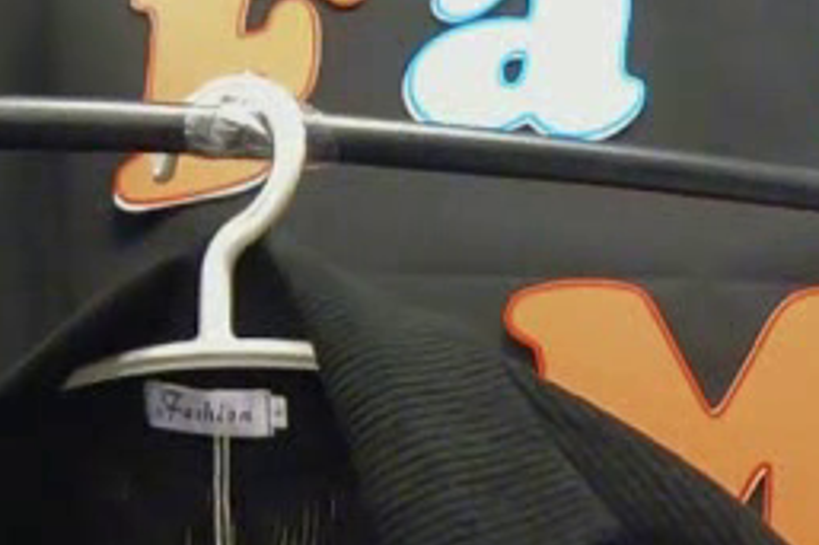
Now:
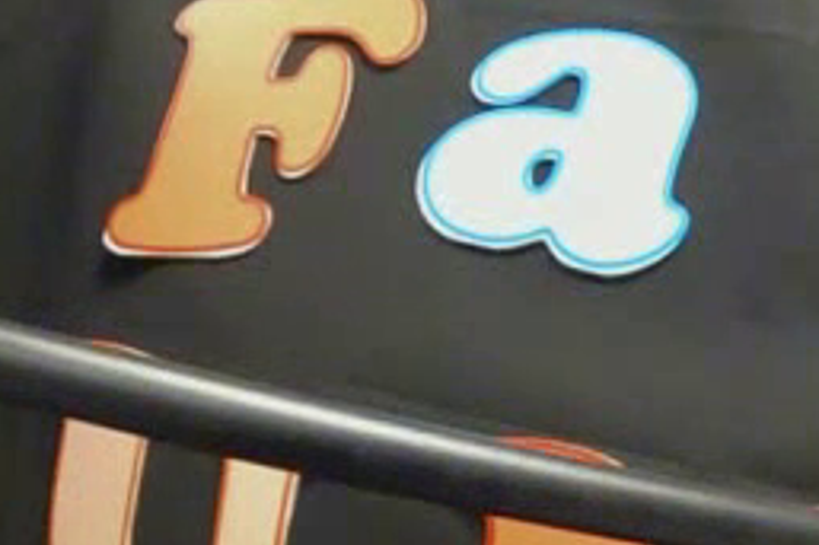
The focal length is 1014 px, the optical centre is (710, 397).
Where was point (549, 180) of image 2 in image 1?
[520, 74]
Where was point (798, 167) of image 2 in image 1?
[724, 34]
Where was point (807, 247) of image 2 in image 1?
[746, 93]
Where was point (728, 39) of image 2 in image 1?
out of view
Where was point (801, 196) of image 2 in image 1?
[732, 55]
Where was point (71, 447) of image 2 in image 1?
hidden
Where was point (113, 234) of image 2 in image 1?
[122, 194]
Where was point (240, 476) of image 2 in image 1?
hidden
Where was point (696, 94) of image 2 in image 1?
out of view
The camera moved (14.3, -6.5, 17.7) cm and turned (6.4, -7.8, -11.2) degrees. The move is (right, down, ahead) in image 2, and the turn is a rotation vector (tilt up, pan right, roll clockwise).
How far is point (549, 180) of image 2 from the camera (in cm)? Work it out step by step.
Same point in image 1: (520, 74)
Lens distortion: too large to triangulate
Estimated depth ≈ 82.2 cm
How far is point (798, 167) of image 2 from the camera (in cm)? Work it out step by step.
Same point in image 1: (724, 34)
Lens distortion: too large to triangulate
Estimated depth ≈ 80.3 cm
